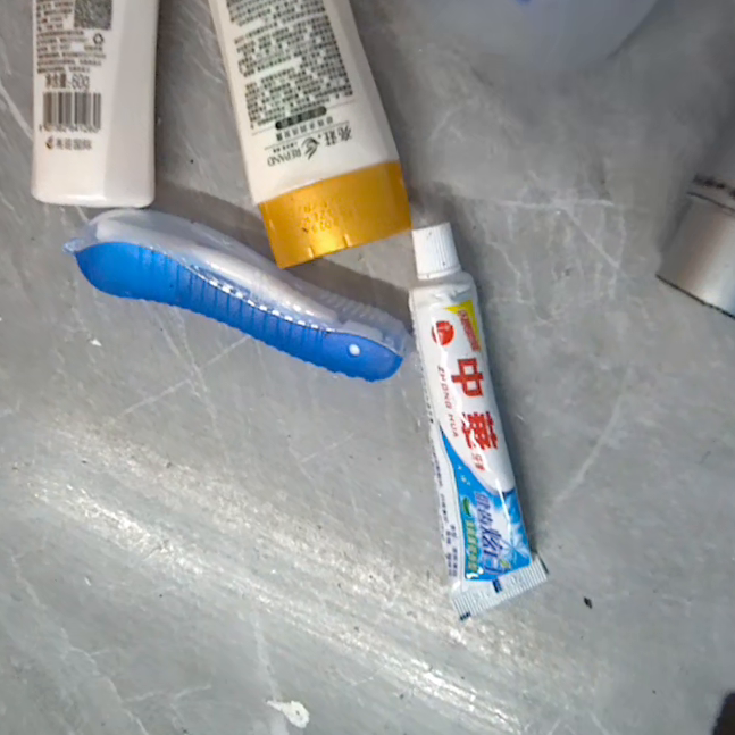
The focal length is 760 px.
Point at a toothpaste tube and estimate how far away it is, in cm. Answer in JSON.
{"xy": [491, 559], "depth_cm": 21.5}
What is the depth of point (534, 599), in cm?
22.6
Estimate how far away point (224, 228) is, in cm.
23.9
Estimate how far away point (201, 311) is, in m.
0.229
